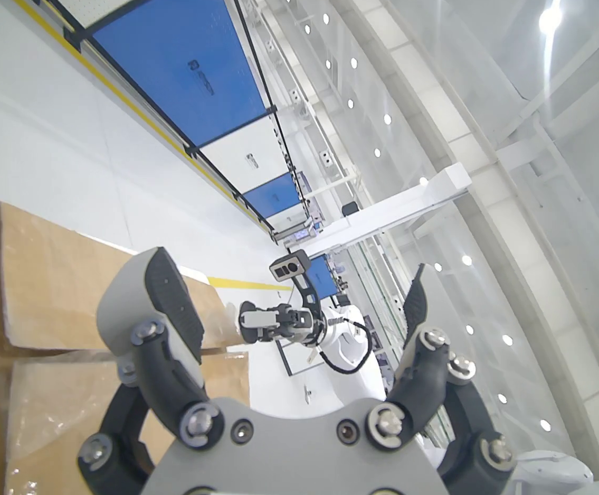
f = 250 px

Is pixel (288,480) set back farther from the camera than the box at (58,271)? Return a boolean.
False
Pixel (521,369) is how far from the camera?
Around 16.8 feet.
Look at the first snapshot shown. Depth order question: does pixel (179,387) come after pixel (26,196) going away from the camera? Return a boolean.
False
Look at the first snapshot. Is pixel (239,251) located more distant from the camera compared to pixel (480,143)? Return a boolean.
False
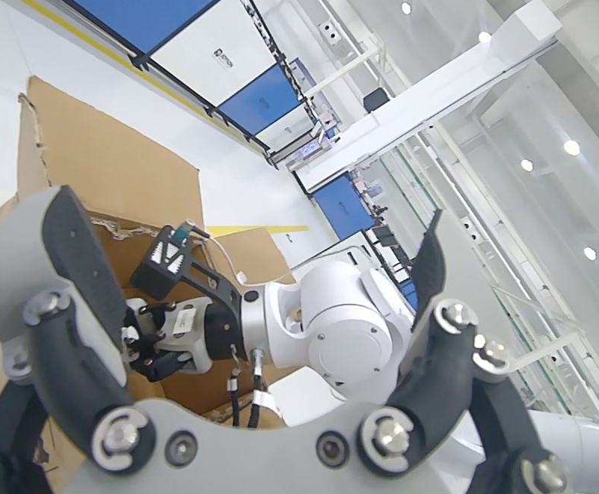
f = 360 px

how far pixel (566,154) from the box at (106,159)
Somewhere around 23.0 feet.
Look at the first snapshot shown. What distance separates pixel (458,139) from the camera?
Around 16.0 feet.
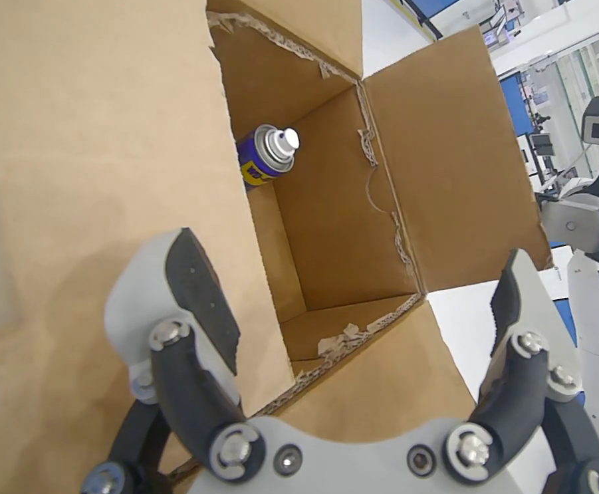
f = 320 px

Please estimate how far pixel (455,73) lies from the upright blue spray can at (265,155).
Looks like 0.6 feet.
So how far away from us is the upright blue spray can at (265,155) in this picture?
Around 0.9 feet.
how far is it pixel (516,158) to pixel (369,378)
approx 0.7 feet
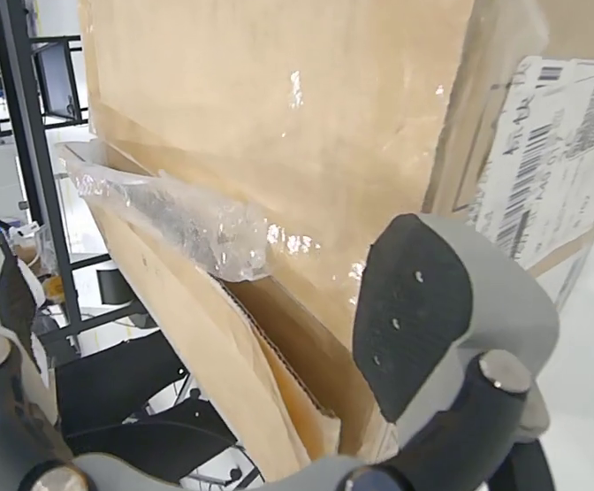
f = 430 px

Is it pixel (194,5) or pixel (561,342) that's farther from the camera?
Farther: pixel (561,342)
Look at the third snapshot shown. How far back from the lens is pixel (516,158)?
0.8 feet, roughly.
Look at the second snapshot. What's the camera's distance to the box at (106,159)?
About 1.2 feet.
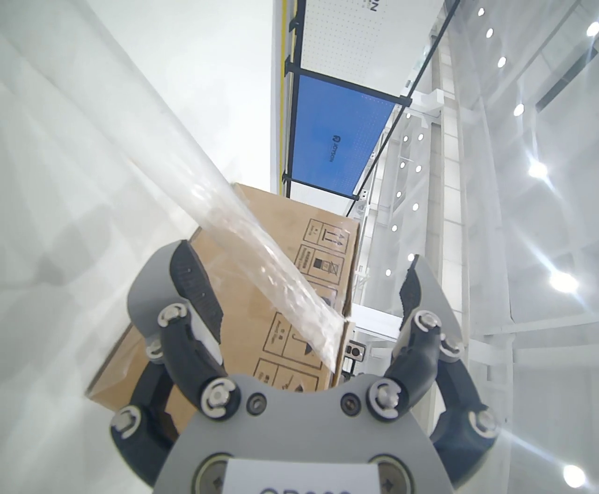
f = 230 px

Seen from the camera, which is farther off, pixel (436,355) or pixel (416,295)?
The more distant is pixel (416,295).
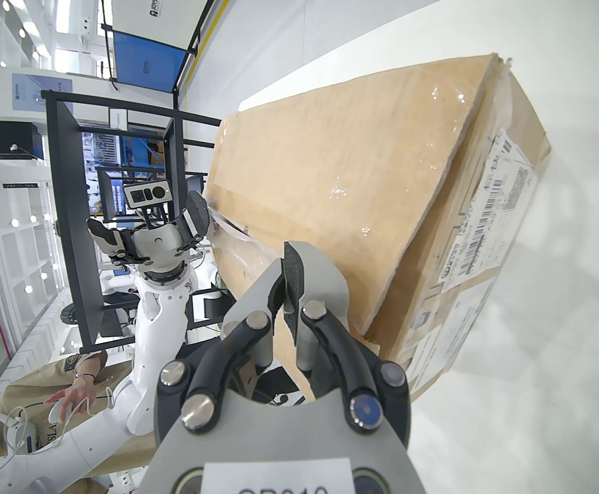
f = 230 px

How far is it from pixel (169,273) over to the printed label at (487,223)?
It comes to 1.2 feet.
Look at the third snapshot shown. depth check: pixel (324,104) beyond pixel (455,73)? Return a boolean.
True
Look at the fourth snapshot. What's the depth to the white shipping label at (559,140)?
0.5 feet or so.
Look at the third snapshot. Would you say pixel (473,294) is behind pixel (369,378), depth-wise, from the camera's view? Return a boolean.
True
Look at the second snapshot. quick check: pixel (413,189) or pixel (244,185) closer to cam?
Pixel (244,185), by the look of it.
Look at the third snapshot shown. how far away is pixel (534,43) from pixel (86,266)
Around 19.4 feet.
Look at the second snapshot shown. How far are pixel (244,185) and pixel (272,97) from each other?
About 4.2 feet.
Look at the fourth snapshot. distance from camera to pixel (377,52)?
The depth is 0.4 feet.
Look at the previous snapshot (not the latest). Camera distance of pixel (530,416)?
Estimated at 10.3 feet.
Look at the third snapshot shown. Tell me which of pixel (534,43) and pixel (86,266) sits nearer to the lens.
Should be pixel (86,266).
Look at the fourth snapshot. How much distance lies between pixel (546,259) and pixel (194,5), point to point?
They're about 0.6 feet apart.
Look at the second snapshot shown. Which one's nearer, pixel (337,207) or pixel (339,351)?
Pixel (339,351) is nearer.
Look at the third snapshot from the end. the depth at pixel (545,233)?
Maybe 0.6 feet.
